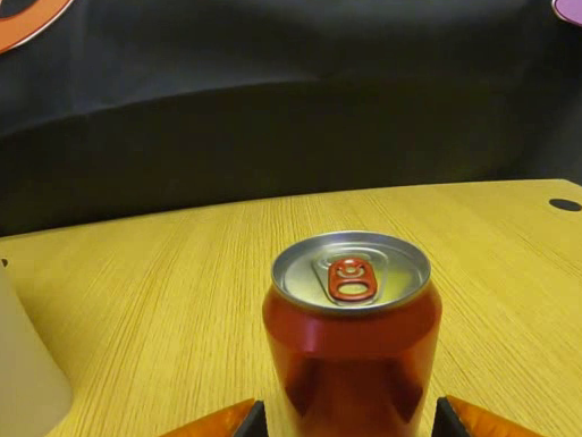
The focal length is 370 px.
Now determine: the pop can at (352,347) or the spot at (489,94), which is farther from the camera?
the spot at (489,94)

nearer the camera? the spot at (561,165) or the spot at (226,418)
the spot at (226,418)

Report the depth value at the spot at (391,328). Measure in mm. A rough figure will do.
about 95 mm

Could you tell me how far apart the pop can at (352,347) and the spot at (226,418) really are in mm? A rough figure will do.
about 69 mm

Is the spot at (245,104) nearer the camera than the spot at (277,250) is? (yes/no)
no

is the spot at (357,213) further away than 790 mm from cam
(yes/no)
no

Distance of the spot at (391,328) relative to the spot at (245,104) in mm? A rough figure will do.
about 404 mm

